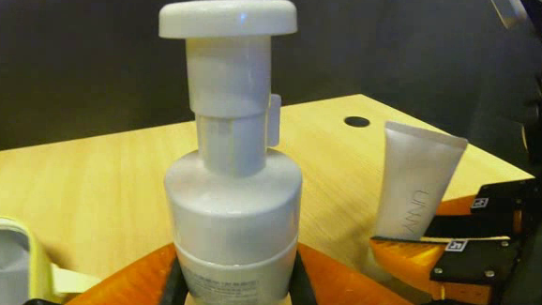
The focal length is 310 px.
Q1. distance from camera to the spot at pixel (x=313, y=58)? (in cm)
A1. 63.2

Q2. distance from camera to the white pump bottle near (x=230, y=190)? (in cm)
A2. 9.0

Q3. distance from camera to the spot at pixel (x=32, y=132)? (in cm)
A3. 44.9

